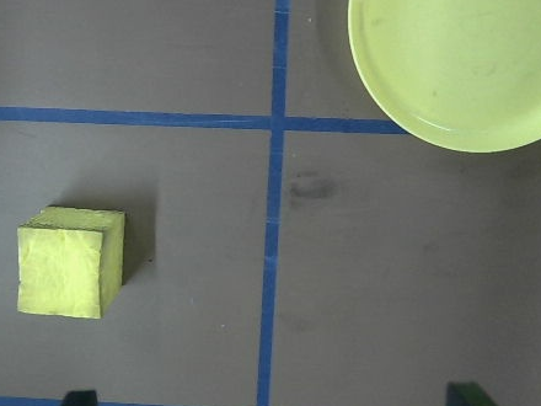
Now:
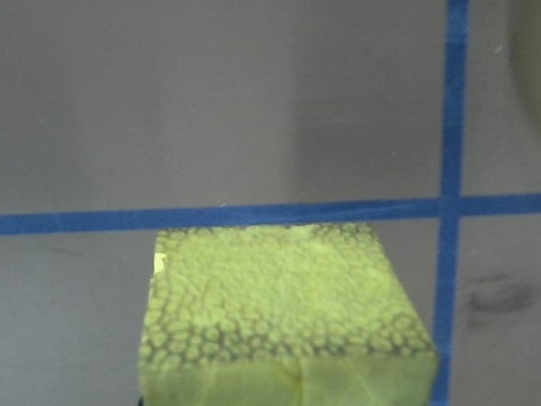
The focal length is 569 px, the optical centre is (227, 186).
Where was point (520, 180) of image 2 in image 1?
[324, 108]
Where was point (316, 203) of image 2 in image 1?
[189, 114]
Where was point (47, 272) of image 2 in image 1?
[12, 147]
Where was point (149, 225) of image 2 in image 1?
[79, 120]
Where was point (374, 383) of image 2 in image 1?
moved
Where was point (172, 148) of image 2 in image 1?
[96, 70]
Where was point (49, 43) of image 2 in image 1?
out of view
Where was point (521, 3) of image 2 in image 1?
out of view
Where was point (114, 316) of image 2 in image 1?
[55, 180]
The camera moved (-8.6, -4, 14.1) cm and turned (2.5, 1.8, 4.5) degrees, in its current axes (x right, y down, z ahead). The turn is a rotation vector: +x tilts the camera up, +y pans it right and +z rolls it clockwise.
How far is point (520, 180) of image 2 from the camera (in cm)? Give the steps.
Match in image 1: (324, 108)
Lens distortion: small
Without the rotation = (324, 108) rotated by (-2.5, -1.8, -4.5) degrees = (300, 127)
Shift in x = 300 - 520 = -220 px
Pixels from centre = 300 - 227 = 73 px
Depth = (focal length * move right - pixels from centre * move ahead) / shift = (569 * (-8.6) - 73 * 14.1) / (-220) = (-4893.4 - 1029.3) / (-220) = -5922.7 / (-220) = 26.9 cm
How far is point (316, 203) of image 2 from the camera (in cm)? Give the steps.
Match in image 1: (189, 114)
Lens distortion: small
Without the rotation = (189, 114) rotated by (-2.5, -1.8, -4.5) degrees = (167, 143)
Shift in x = 167 - 316 = -149 px
Pixels from centre = 167 - 227 = -60 px
Depth = (focal length * move right - pixels from centre * move ahead) / shift = (569 * (-8.6) - (-60) * 14.1) / (-149) = (-4893.4 - (-846)) / (-149) = -4047.4 / (-149) = 27.2 cm
